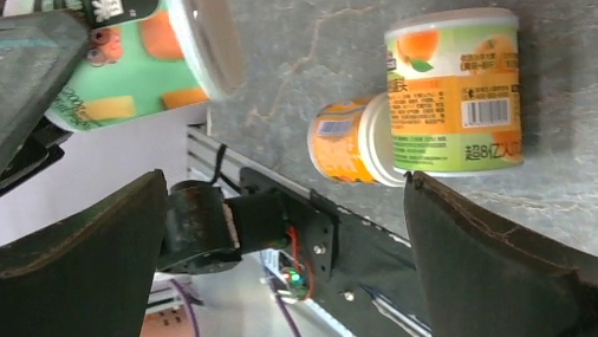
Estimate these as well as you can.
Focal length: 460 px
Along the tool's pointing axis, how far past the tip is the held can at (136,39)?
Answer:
Roughly 4.4 centimeters
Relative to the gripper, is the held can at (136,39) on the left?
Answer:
Yes
